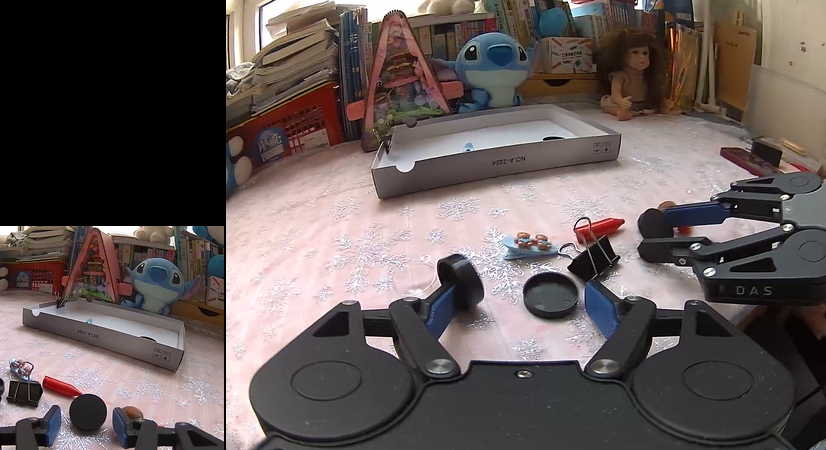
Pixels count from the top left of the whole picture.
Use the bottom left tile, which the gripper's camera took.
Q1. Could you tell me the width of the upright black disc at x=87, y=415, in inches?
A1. 1.2 inches.

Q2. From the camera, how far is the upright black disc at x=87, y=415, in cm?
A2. 14.8 centimetres.

